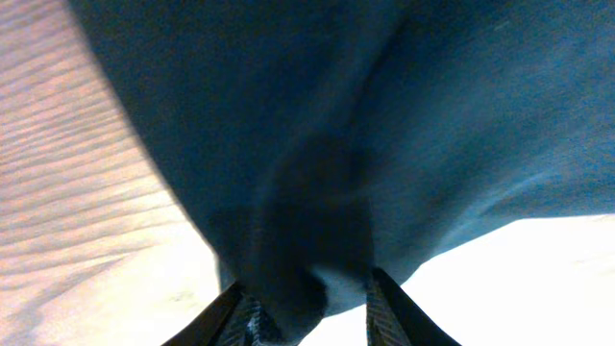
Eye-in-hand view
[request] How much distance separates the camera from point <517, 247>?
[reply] 6.0 inches
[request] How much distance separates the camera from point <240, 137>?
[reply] 5.3 inches
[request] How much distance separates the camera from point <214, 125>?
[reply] 5.2 inches
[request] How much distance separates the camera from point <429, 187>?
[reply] 5.3 inches
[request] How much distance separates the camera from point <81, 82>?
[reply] 4.9 inches
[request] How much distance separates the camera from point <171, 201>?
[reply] 5.7 inches
